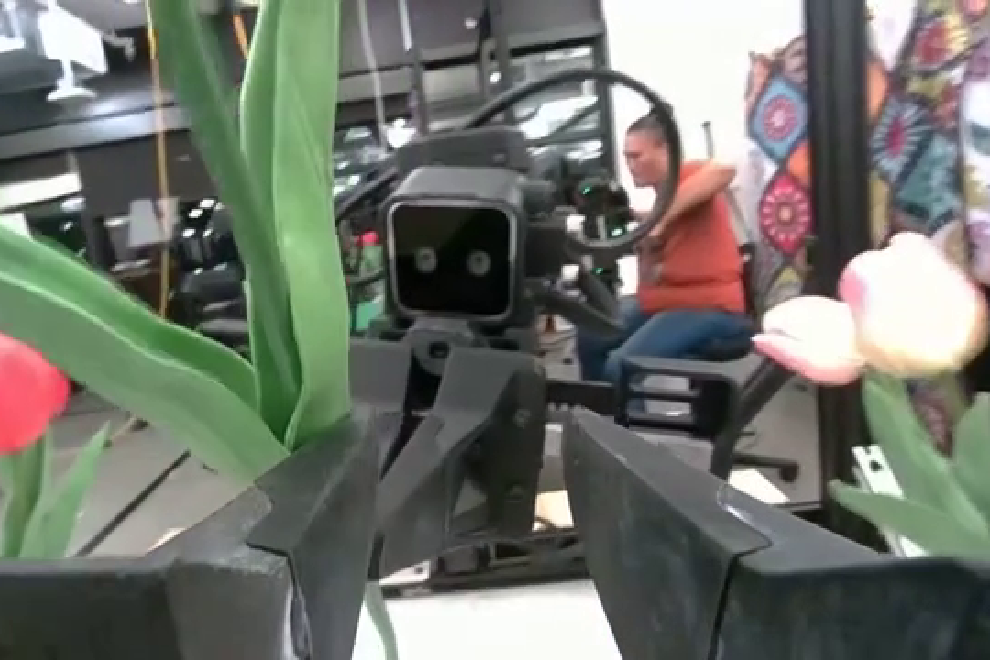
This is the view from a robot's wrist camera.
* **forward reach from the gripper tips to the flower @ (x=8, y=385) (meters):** 0.112
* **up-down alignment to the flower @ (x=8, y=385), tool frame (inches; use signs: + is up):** -1.6
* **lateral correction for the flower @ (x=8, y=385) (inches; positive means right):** -6.7
